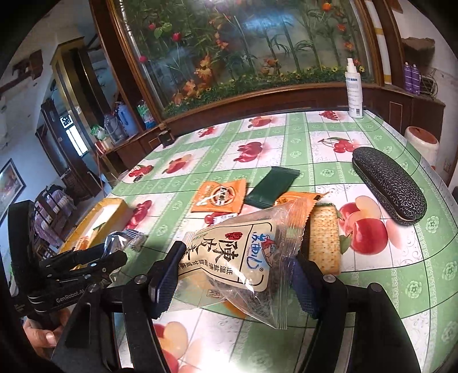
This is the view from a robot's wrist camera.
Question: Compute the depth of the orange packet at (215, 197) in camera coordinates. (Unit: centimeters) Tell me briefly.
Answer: Depth: 28 centimetres.

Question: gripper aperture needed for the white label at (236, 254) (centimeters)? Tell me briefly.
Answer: The white label at (236, 254): about 5 centimetres.

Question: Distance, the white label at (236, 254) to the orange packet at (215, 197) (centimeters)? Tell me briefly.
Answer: Around 19 centimetres, point to point.

